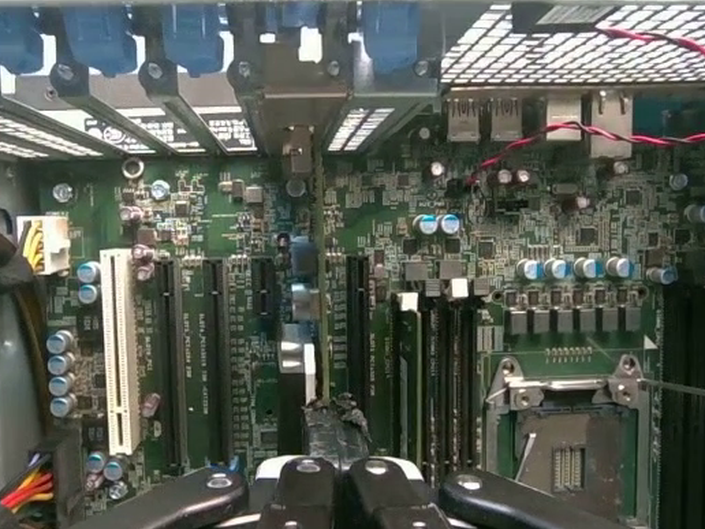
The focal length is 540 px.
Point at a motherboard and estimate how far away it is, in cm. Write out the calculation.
Position in the image: (481, 310)
Edge pixels: (48, 300), (661, 319)
Size in pixels = √((661 - 48)² + (319 - 300)²) = 613 px
Real size ≈ 27.4 cm
Distance = focal length · real size / size in pixels = 540 · 27.4 / 613 = 24.1 cm
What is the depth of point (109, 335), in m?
0.223
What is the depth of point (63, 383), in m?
0.228
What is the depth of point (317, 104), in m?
0.134
